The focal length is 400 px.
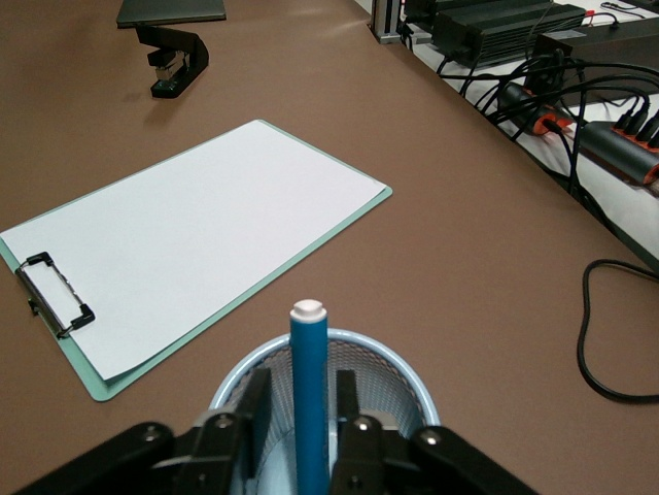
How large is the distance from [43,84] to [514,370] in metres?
0.726

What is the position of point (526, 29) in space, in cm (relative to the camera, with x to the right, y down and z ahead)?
(31.8, -35.9, 64.4)

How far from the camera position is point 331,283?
0.322 metres

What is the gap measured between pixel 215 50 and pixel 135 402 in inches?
24.94

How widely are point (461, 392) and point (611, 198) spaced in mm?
303

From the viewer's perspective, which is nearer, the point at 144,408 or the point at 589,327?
the point at 144,408

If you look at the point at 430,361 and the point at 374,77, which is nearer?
the point at 430,361

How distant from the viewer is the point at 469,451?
103 mm

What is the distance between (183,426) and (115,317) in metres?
0.105

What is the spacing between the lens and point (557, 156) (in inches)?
18.63

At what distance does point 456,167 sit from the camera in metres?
0.440

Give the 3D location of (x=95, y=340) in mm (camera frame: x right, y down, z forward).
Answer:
(-167, 65, 279)

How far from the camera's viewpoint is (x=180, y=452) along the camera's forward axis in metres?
0.111

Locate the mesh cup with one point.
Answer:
[396, 387]

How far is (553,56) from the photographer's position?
19.10 inches

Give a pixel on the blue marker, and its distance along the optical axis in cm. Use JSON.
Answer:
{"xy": [309, 403], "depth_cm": 13.4}

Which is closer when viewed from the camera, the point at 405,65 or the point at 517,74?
the point at 517,74

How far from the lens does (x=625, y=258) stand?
13.52 inches

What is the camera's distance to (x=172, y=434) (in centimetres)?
11.3
